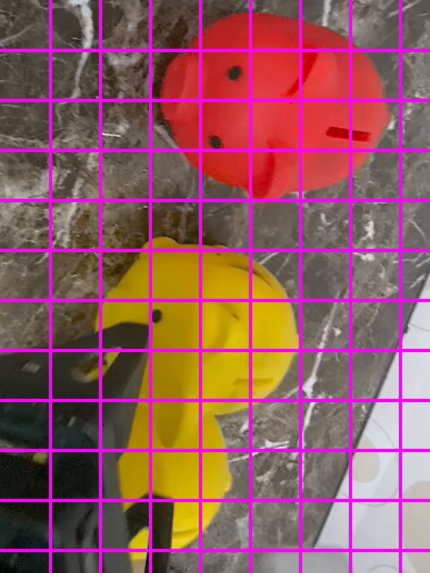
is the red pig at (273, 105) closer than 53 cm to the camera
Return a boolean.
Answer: true
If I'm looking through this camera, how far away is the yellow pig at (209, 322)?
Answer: 29.6 cm
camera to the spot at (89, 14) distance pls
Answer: 26.2 cm
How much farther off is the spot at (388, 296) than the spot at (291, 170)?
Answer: 27.5 cm
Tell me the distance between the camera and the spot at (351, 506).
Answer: 68.6 cm
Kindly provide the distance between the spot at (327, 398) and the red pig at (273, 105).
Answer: 38.1 cm
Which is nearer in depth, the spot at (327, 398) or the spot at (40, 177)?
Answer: the spot at (40, 177)
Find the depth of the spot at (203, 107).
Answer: 24.8 cm
